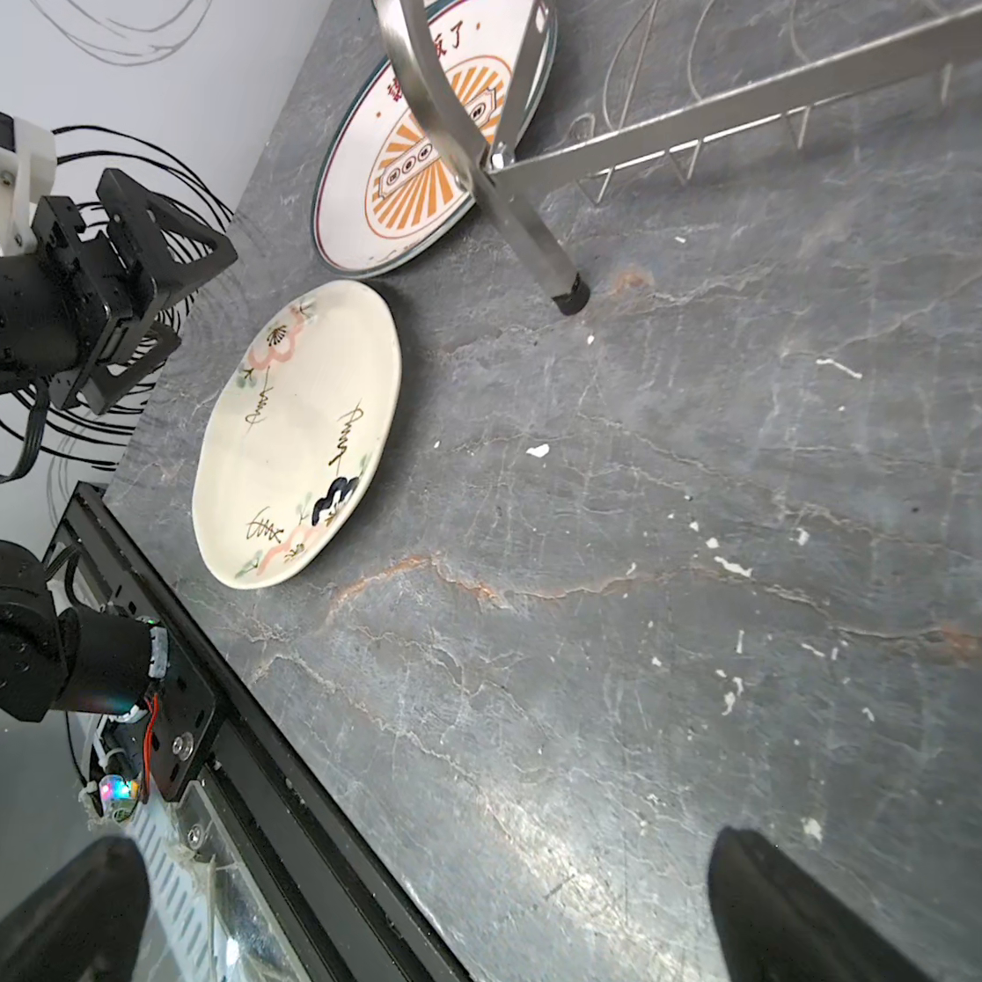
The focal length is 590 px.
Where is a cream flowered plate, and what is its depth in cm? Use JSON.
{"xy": [300, 420], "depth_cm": 39.9}
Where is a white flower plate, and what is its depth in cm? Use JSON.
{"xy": [388, 200], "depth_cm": 41.0}
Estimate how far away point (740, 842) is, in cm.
8.7
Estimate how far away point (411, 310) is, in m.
0.366
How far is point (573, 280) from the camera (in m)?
0.275
